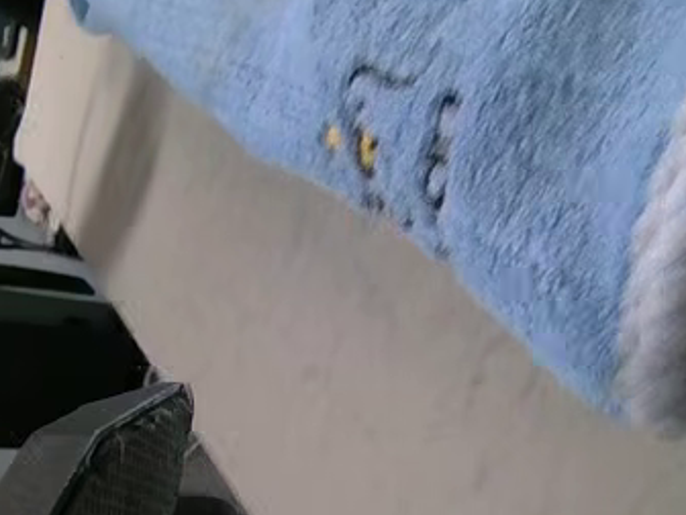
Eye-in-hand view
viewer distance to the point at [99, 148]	15 in
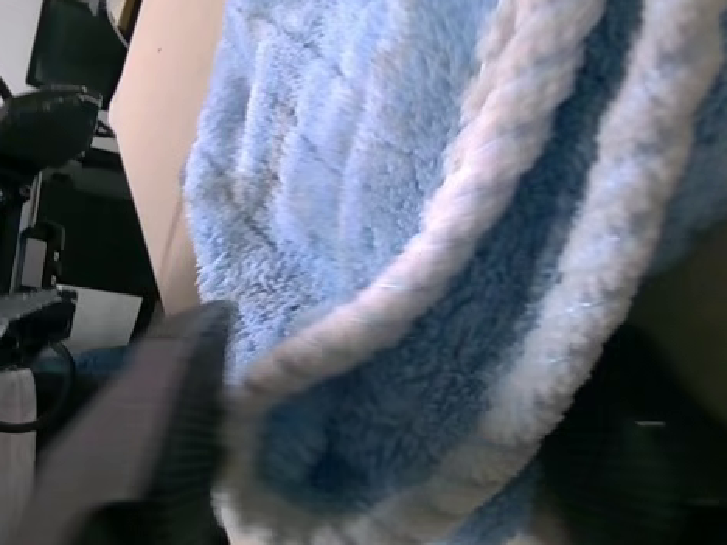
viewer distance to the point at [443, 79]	3 in
